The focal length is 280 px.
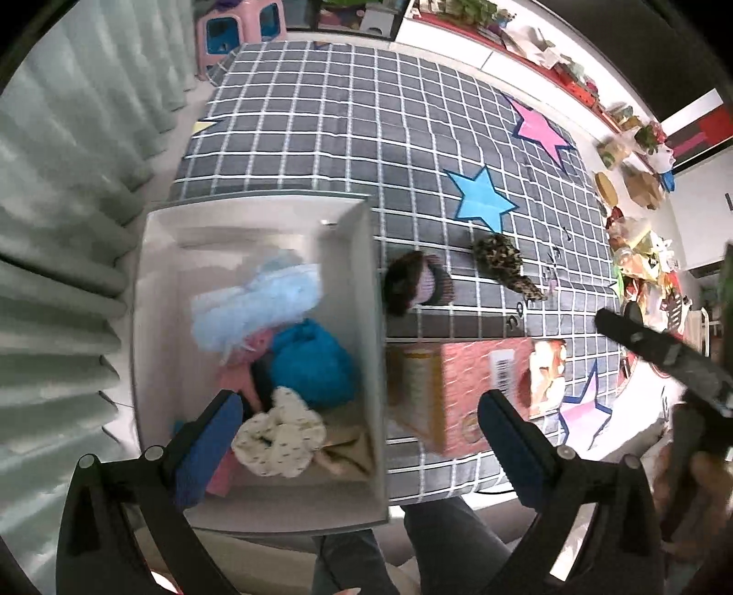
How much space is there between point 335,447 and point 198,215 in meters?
0.24

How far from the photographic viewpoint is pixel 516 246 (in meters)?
0.36

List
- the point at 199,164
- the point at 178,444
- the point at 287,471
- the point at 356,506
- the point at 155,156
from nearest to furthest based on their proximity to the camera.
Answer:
the point at 178,444, the point at 287,471, the point at 356,506, the point at 199,164, the point at 155,156

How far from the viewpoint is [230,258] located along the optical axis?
0.28 meters

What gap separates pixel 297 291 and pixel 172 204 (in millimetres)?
139

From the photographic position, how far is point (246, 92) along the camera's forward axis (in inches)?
12.06

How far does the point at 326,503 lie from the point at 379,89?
56.2cm

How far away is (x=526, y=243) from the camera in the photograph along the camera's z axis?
0.37m

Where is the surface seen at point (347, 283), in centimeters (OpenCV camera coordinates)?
(-1.4, -3.0, 30.0)

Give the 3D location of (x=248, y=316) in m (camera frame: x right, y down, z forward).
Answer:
(-0.094, 0.004, 0.225)

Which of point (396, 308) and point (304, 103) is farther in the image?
point (304, 103)

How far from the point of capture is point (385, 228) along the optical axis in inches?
12.64

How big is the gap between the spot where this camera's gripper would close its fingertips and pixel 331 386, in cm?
11.6

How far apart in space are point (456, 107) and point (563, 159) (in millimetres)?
282

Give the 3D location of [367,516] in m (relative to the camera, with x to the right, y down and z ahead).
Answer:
(0.006, 0.170, 0.188)

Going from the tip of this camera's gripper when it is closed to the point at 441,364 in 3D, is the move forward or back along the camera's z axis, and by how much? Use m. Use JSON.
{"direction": "forward", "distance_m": 0.033}

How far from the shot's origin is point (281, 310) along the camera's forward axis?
240 millimetres

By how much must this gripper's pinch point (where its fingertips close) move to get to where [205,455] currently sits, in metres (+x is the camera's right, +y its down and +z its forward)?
(-0.051, 0.013, -0.056)

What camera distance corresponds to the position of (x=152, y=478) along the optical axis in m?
0.05

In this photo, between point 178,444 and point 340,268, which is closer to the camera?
point 178,444

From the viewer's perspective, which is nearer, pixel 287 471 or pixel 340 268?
pixel 287 471

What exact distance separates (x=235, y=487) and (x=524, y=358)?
0.30 meters

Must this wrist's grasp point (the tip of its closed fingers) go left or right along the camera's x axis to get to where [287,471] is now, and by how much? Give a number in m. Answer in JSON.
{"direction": "left", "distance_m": 0.055}

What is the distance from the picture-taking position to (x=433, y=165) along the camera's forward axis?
13.78 inches

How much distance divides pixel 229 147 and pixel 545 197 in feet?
1.68

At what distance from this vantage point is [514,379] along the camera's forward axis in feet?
0.55

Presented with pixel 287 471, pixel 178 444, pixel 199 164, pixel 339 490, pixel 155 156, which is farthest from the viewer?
pixel 155 156
